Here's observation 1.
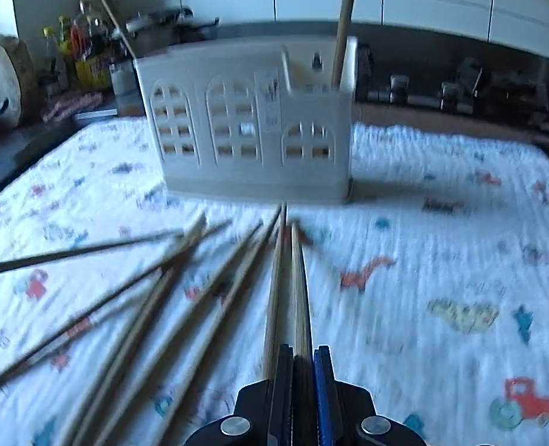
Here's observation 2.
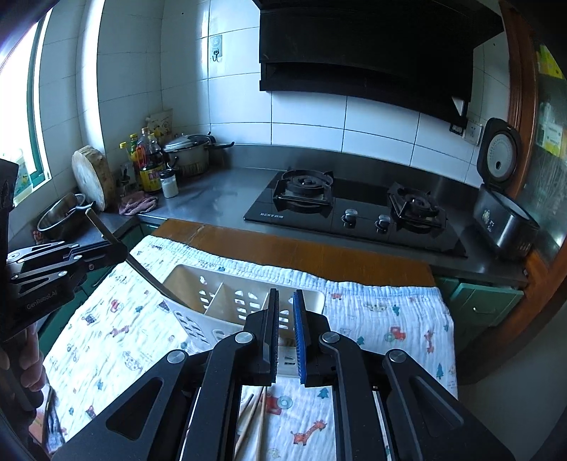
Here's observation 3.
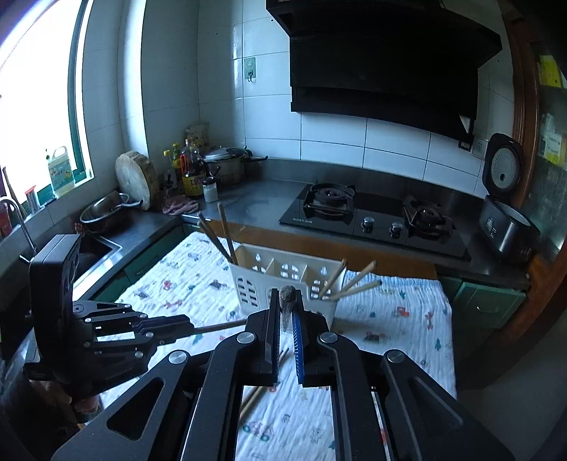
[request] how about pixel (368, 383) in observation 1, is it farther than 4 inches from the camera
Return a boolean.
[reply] True
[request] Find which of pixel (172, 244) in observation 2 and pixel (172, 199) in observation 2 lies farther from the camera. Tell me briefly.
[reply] Probably pixel (172, 199) in observation 2.
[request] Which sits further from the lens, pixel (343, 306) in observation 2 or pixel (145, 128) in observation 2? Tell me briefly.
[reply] Pixel (145, 128) in observation 2.
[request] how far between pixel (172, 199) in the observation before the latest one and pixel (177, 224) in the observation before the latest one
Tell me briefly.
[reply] Roughly 9.4 inches in a straight line.
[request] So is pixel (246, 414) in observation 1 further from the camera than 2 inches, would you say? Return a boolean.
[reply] True
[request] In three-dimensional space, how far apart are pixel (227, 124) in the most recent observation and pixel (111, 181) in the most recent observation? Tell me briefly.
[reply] Best guess: 30.0 inches.
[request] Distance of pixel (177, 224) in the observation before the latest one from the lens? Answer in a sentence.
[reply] It's roughly 24.2 inches from the lens.
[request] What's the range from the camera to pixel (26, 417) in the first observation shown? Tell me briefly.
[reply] About 6.7 inches.
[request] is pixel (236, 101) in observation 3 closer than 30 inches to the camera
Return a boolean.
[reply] False
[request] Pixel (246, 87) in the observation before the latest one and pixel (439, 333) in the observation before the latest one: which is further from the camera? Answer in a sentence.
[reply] Pixel (246, 87) in the observation before the latest one is further away.
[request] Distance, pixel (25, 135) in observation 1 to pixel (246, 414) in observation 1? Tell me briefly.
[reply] roughly 37.8 inches
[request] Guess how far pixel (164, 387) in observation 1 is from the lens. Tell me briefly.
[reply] Around 7.4 inches.
